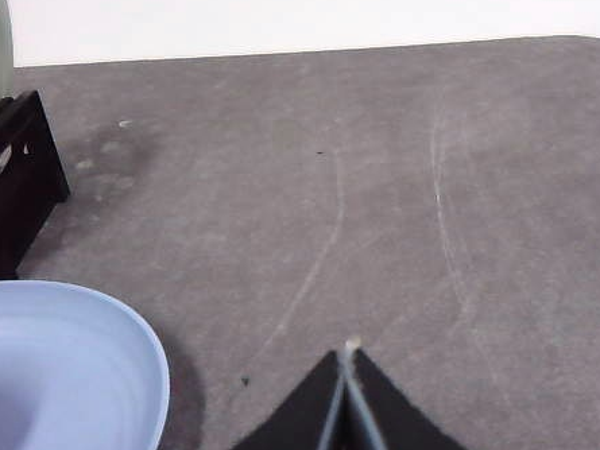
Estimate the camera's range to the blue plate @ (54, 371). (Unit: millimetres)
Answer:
297
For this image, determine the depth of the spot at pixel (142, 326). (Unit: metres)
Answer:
0.285
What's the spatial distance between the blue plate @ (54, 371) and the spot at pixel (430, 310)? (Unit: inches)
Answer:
7.4
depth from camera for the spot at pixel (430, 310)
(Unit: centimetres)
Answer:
31.8
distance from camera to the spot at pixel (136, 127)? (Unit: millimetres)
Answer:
545
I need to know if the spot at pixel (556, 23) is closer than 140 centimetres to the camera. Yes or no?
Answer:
yes
